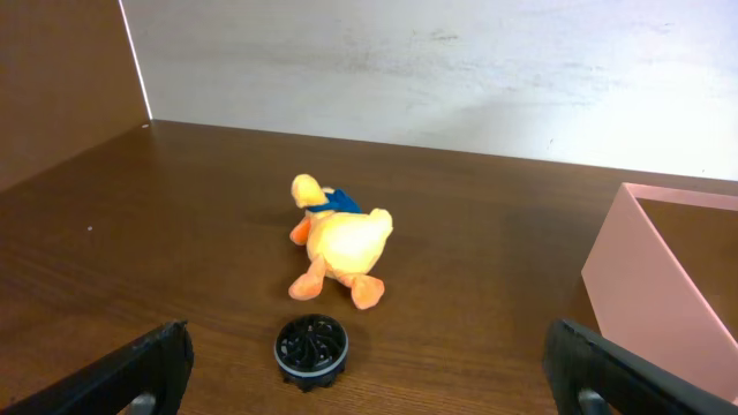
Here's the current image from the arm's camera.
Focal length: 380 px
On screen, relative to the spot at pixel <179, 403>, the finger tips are higher.
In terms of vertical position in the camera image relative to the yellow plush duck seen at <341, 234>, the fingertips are further down.
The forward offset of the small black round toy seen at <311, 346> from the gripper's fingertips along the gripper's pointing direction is 12.0 cm.
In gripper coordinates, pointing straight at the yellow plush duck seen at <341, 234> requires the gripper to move down.
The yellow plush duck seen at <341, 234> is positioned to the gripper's left.
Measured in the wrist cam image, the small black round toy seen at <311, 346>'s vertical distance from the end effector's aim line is 12.8 cm down.
